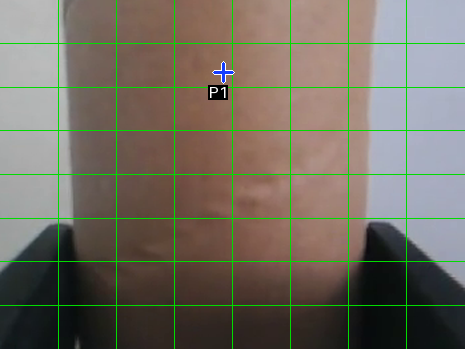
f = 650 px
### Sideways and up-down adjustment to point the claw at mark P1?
0.1 cm to the right, then 4.7 cm up

